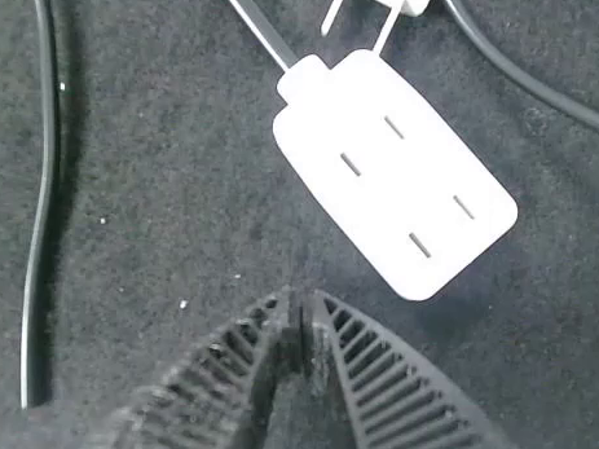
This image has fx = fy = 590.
### Tell me how far into the scene the flat white socket block at (396,176) sits, measured from the camera.
11.9 centimeters

### I want to know how far point (519,76) is from the camera.
13.3 centimeters

### Distance of point (271,124) relative to the flat white socket block at (396,176)?
3.6 centimeters

### Give the depth of point (582,264) relative to the camera.
13.1 centimeters

